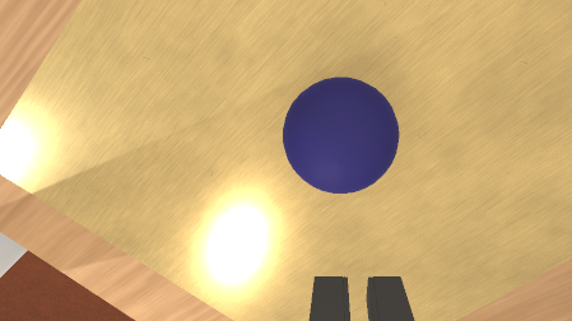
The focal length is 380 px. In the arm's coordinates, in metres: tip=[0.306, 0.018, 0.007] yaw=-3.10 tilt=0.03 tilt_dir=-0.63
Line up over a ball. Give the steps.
Ball: pixel (340, 135)
Where the gripper would land: (347, 151)
Gap right in the picture ≈ -0.004 m
Gap up in the picture ≈ 0.007 m
Picture right, in the arm's axes = (cos(yaw), sin(yaw)) = (cos(-3.10), sin(-3.10)) = (-0.999, -0.042)
Picture up, in the arm's axes = (-sin(yaw), cos(yaw)) = (0.042, -0.999)
Move = gap right × picture right + gap up × picture up = -0.004 × (-0.999, -0.042) + 0.007 × (0.042, -0.999) = (0.004, -0.007) m
Target = tip + move = (0.306, 0.018) + (0.004, -0.007) = (0.310, 0.011) m
Distance to move = √(0.004² + (-0.007)²) = 0.008 m
Lined up already (within 0.02 m)? 0.008 < 0.02, so yes
